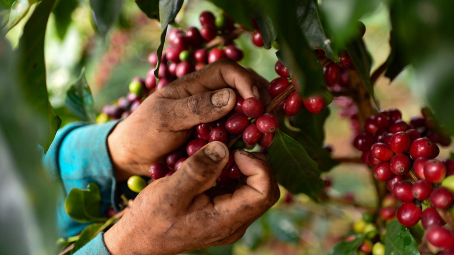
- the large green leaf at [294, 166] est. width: 4.5 cm
